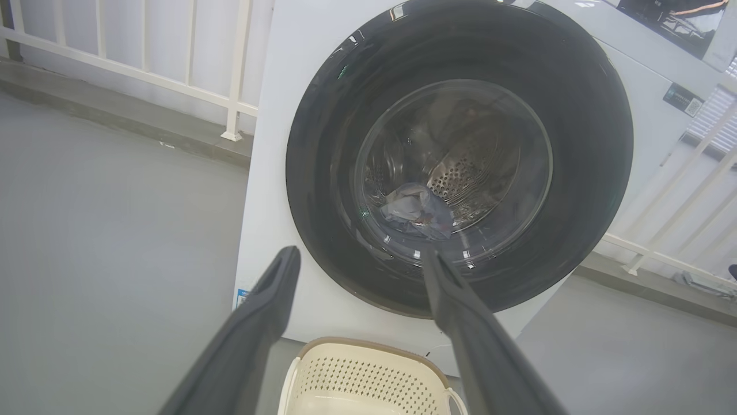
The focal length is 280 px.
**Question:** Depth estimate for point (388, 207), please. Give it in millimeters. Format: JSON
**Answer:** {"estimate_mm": 506}

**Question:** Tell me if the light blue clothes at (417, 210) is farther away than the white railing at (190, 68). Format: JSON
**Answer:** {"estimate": false}

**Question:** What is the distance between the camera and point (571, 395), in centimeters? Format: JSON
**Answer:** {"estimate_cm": 67.8}

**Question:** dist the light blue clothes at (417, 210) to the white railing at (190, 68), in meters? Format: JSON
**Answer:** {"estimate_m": 1.005}

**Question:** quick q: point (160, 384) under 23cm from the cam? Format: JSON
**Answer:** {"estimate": false}

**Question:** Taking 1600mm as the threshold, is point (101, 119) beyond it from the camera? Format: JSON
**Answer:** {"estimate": false}

